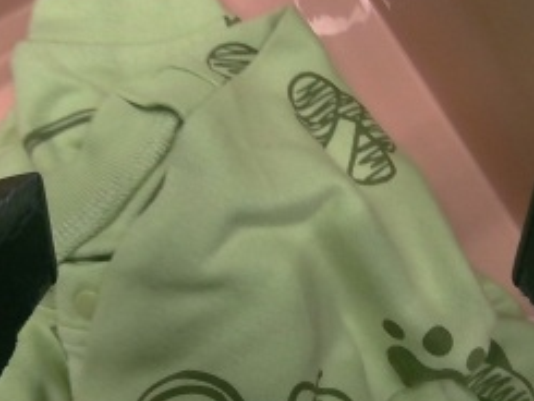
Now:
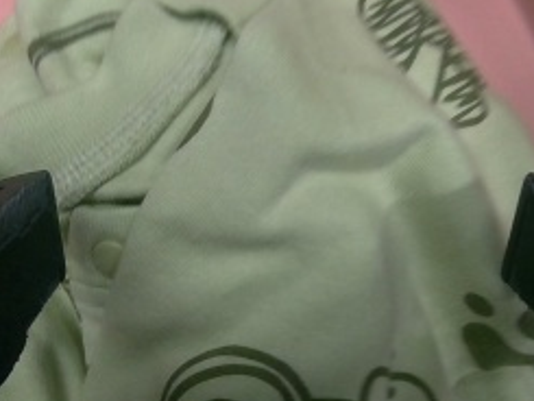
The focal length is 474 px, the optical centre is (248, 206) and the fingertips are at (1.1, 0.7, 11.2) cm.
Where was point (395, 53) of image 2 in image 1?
[318, 128]
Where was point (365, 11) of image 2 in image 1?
[293, 95]
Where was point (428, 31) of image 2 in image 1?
[343, 109]
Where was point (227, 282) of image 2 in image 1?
[180, 319]
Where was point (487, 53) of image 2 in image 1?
[399, 121]
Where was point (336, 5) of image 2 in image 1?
[267, 93]
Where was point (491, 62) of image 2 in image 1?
[403, 128]
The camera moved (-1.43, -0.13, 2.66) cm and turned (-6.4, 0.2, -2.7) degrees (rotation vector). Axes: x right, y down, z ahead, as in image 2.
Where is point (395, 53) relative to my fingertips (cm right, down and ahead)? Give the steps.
In image 1: (318, 128)
Lens distortion: small
With the camera's turn undone = (318, 128) rotated by (6.4, -0.2, 2.7) degrees = (323, 76)
Disparity in x = 323 − 395 = -72 px
Pixels from centre = 323 − 248 = 75 px
Depth = (focal length × move right − pixels from centre × move ahead) ÷ disparity = (474 × (-1.43) − 75 × 2.66) ÷ (-72) = (-677.82 − 199.5) ÷ (-72) = -877.32 ÷ (-72) = 12.2 cm
Right of the camera = (x − centre x) × depth ÷ focal length = (395 − 248) × 12.2 ÷ 474 = 3.8 cm
Down from the camera = (y − centre y) × depth ÷ focal length = (53 − 206) × 12.2 ÷ 474 = -3.9 cm
Offset = (right, down, depth) − fingertips = (3.8, -3.9, 12.2) − (1.1, 0.7, 11.2) = (2.7, -4.6, 1.0) cm
Is that point where the fingertips would close? no
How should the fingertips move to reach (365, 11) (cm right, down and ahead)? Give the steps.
In image 1: (293, 95)
Lens distortion: small
With the camera's turn undone = (293, 95) rotated by (6.4, -0.2, 2.7) degrees = (299, 40)
Disparity in x = 299 − 365 = -66 px
Pixels from centre = 299 − 248 = 51 px
Depth = (focal length × move right − pixels from centre × move ahead) ÷ disparity = (474 × (-1.43) − 51 × 2.66) ÷ (-66) = (-677.82 − 135.66) ÷ (-66) = -813.48 ÷ (-66) = 12.3 cm
Right of the camera = (x − centre x) × depth ÷ focal length = (365 − 248) × 12.3 ÷ 474 = 3.0 cm
Down from the camera = (y − centre y) × depth ÷ focal length = (11 − 206) × 12.3 ÷ 474 = -5.1 cm
Offset = (right, down, depth) − fingertips = (3.0, -5.1, 12.3) − (1.1, 0.7, 11.2) = (1.9, -5.8, 1.1) cm
Is that point where the fingertips would close? no
